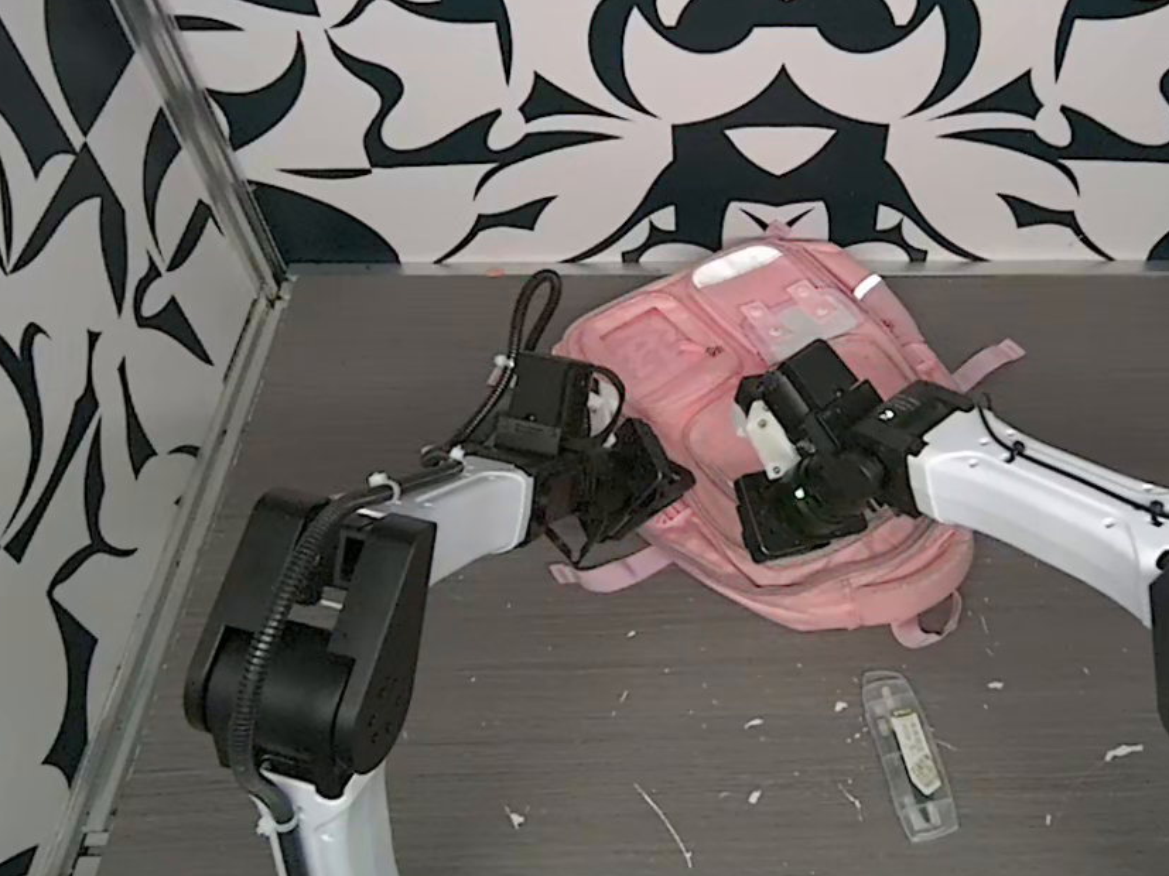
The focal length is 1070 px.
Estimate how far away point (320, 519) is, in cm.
56.6
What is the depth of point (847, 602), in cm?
93.1
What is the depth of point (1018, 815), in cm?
85.7
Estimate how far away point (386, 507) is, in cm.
57.2
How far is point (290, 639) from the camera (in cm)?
52.2
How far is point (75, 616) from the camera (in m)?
0.928
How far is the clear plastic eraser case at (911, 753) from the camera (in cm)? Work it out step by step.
Real size ≈ 14.6 cm
Endpoints: (876, 665), (946, 841)
Apparent size = √((946 − 876)² + (841 − 665)²) = 189 px
Depth = focal length × real size ÷ apparent size = 1070 × 14.6 ÷ 189 = 82.7 cm
